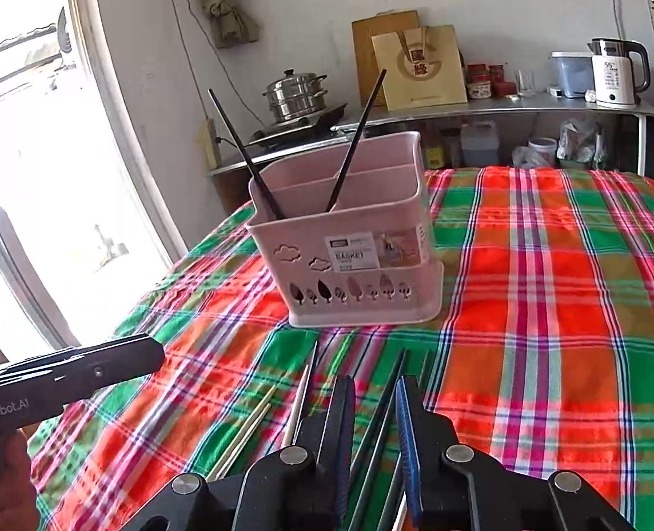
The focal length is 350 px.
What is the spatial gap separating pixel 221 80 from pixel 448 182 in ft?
4.811

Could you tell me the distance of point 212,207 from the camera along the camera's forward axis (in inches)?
62.07

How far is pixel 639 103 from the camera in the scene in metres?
0.724

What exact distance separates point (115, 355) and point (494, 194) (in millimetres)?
481

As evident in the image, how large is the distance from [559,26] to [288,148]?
4.133 feet

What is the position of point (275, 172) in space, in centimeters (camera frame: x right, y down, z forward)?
(-5.3, -9.3, 34.4)

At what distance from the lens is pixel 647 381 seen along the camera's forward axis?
153 mm

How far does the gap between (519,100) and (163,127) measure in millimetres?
1398

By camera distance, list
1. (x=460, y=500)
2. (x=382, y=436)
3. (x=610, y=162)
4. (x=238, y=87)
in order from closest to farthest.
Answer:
(x=460, y=500)
(x=382, y=436)
(x=610, y=162)
(x=238, y=87)

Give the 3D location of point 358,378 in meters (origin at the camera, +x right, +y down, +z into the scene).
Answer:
(0.023, 0.085, 0.256)

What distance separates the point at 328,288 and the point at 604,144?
1437 mm

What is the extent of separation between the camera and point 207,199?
1.548 metres

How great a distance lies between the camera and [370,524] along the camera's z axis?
15.9 centimetres

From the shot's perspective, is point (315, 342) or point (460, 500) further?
point (315, 342)

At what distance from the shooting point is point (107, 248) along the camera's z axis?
3560 millimetres

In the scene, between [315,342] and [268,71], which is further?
[268,71]

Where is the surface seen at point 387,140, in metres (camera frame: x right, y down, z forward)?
(0.053, -0.116, 0.307)

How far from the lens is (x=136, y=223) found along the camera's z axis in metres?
1.449

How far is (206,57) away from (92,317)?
2.160m

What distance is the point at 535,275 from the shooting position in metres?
0.284

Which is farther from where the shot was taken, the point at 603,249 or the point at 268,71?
the point at 268,71

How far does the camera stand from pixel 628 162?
967 millimetres

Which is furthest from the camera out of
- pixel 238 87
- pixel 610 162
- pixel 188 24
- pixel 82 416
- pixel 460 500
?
pixel 238 87
